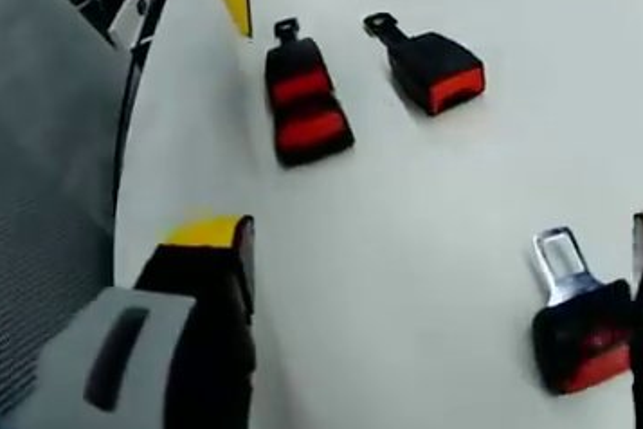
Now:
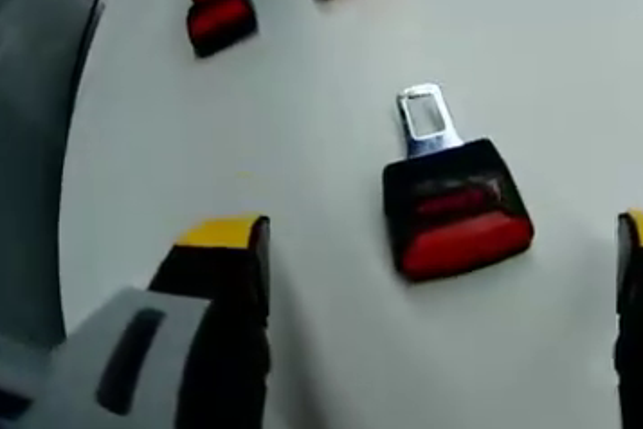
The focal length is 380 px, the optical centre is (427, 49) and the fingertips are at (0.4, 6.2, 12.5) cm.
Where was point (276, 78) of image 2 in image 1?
[386, 204]
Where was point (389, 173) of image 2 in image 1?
[543, 316]
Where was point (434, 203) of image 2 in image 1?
[584, 340]
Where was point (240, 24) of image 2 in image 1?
[336, 140]
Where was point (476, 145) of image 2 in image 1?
[614, 286]
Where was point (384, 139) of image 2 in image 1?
[515, 275]
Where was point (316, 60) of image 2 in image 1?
[429, 188]
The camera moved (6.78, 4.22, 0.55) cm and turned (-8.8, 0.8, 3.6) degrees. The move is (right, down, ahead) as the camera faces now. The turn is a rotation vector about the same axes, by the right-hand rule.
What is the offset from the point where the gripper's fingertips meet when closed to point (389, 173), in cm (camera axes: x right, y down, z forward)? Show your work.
In image 1: (543, 316)
Lens distortion: too large to triangulate
Depth ≈ 13.5 cm
Right of the camera ≈ -1.4 cm
Down from the camera ≈ 4.6 cm
Offset = (right, down, depth) − fingertips = (-1.4, 4.6, 13.5) − (0.4, 6.2, 12.5) = (-1.8, -1.6, 1.0) cm
Is that point where the fingertips would close? maybe
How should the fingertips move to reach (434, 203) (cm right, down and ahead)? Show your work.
In image 1: (584, 340)
Lens distortion: too large to triangulate
Depth ≈ 11.9 cm
Right of the camera ≈ 0.2 cm
Down from the camera ≈ 5.1 cm
Offset = (right, down, depth) − fingertips = (0.2, 5.1, 11.9) − (0.4, 6.2, 12.5) = (-0.2, -1.1, -0.6) cm
Is that point where the fingertips would close? maybe
